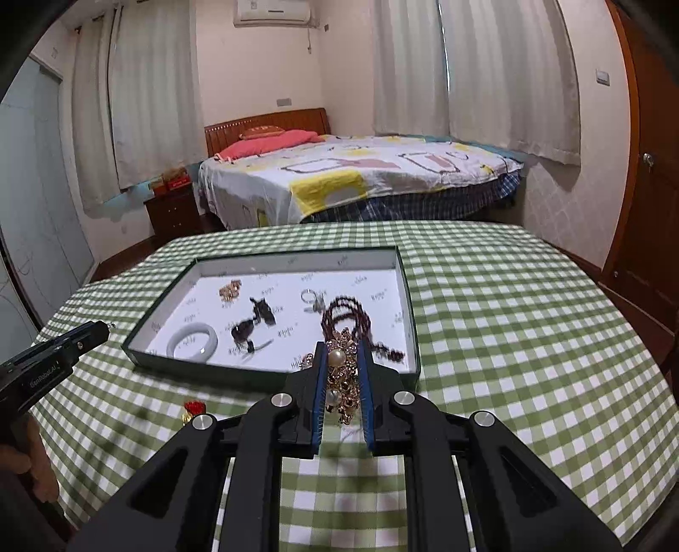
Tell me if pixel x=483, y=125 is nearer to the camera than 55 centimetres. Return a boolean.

False

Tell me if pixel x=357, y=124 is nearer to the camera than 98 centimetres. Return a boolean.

False

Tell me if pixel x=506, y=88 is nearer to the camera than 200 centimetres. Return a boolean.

True

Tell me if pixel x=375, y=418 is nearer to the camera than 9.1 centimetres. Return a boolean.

True

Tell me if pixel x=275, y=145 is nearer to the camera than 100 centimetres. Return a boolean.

False

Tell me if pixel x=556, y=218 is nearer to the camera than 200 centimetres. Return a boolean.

True

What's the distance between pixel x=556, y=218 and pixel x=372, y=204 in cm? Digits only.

130.0

